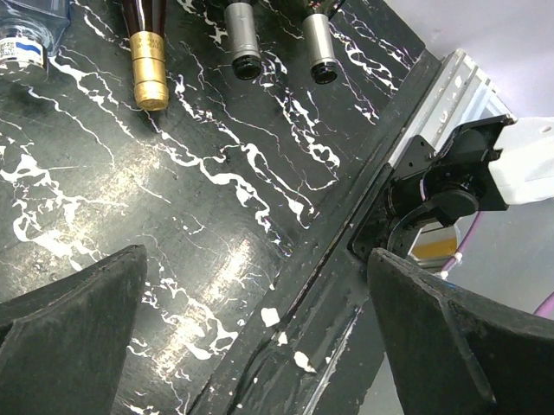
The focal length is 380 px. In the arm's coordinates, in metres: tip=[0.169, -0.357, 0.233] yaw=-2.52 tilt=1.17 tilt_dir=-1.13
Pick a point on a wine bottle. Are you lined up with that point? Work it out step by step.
Wine bottle: at (150, 42)
Spot straight below the gripper: (165, 285)
Gap right in the picture ≈ -0.038 m
Gap up in the picture ≈ 0.205 m
Picture right, in the arm's axes = (cos(yaw), sin(yaw)) = (cos(-2.52), sin(-2.52)) = (-0.813, -0.582)
Picture up, in the arm's axes = (-sin(yaw), cos(yaw)) = (0.582, -0.813)
Move = gap right * picture right + gap up * picture up = -0.038 * (-0.813, -0.582) + 0.205 * (0.582, -0.813) = (0.150, -0.145) m
Goal = tip + move = (0.169, -0.357) + (0.150, -0.145) = (0.319, -0.502) m
Length of the move = sqrt(0.150^2 + (-0.145)^2) = 0.209 m
Lined up (within 0.02 m)? 0.209 >= 0.02, so no
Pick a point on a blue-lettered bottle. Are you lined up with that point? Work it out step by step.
Blue-lettered bottle: at (24, 25)
Spot straight below the gripper: (165, 285)
Gap right in the picture ≈ -0.127 m
Gap up in the picture ≈ 0.181 m
Picture right, in the arm's axes = (cos(yaw), sin(yaw)) = (cos(-2.52), sin(-2.52)) = (-0.813, -0.582)
Picture up, in the arm's axes = (-sin(yaw), cos(yaw)) = (0.582, -0.813)
Move = gap right * picture right + gap up * picture up = -0.127 * (-0.813, -0.582) + 0.181 * (0.582, -0.813) = (0.209, -0.073) m
Goal = tip + move = (0.169, -0.357) + (0.209, -0.073) = (0.378, -0.430) m
Length of the move = sqrt(0.209^2 + (-0.073)^2) = 0.221 m
Lined up (within 0.02 m)? 0.221 >= 0.02, so no
